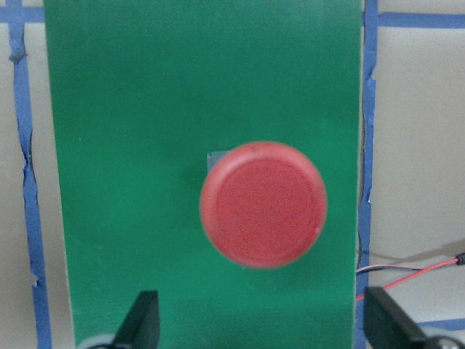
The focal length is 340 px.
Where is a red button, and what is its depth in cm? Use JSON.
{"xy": [264, 203], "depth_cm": 14.2}
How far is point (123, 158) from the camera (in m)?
0.164
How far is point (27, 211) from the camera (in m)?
0.234
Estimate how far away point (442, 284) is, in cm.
26.6
